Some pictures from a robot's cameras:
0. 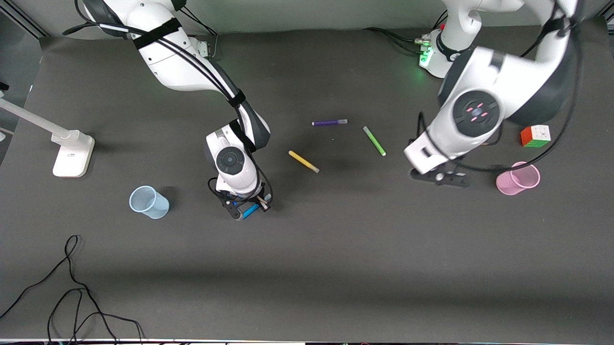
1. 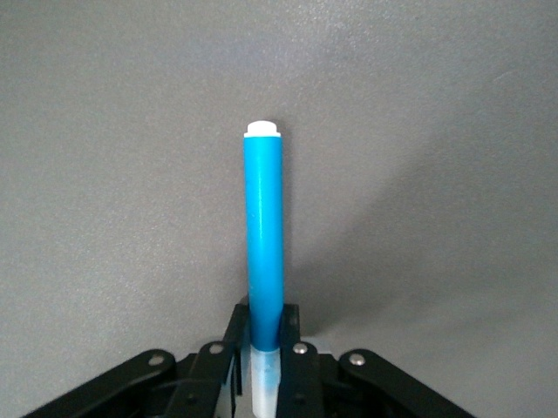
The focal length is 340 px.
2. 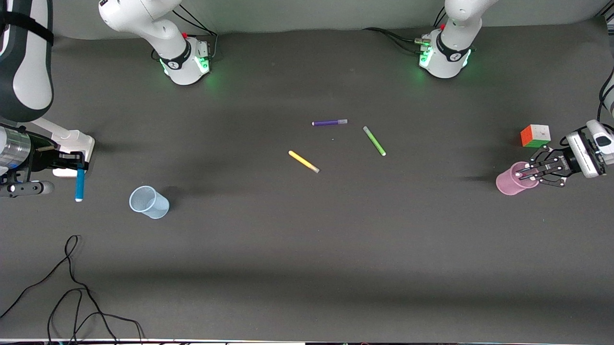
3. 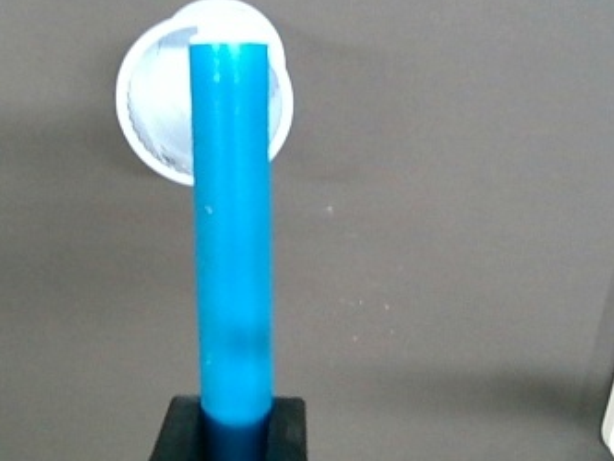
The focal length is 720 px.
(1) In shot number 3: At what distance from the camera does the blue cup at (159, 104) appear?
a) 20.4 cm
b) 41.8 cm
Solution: b) 41.8 cm
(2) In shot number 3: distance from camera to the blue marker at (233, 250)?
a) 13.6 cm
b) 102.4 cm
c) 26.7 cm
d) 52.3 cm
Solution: a) 13.6 cm
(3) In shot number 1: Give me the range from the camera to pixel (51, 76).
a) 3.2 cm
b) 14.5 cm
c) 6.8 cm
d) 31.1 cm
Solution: b) 14.5 cm
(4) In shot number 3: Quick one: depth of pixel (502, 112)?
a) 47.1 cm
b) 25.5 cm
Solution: a) 47.1 cm
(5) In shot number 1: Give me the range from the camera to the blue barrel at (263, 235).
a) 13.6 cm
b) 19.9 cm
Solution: a) 13.6 cm
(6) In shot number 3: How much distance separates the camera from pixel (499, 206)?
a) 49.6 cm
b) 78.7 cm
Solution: a) 49.6 cm
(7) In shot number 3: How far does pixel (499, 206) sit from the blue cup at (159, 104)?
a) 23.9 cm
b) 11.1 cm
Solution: a) 23.9 cm
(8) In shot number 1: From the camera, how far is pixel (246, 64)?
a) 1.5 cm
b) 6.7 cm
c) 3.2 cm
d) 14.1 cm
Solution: d) 14.1 cm
